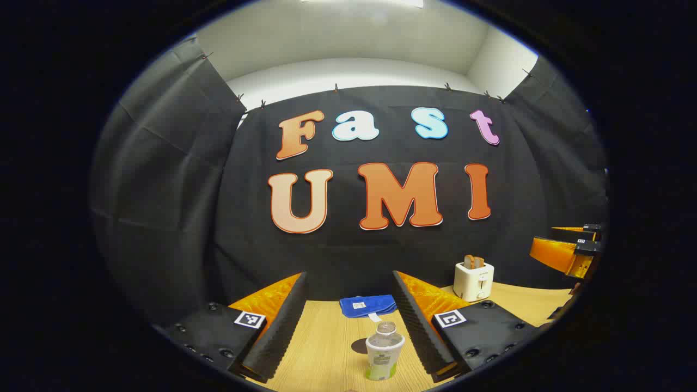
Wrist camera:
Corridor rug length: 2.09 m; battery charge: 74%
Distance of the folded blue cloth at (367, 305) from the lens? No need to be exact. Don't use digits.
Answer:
fifty-seven centimetres
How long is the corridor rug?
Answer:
The corridor rug is 2.09 m long.
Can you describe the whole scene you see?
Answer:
I'm looking through a round fisheye view at a light wooden table, with my gripper's two black and orange fingers reaching in from the bottom. On the table are a small bottle with a white and green lower part, a blue cloth and a white toaster with something brown in its top. Behind them hangs a black curtain with large colourful letters spelling 'Fast UMI'.
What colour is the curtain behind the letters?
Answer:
Black
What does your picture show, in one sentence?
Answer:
It shows a gripper over a wooden table holding a small bottle, a blue cloth and a toaster, in front of a black curtain decorated with big letters.
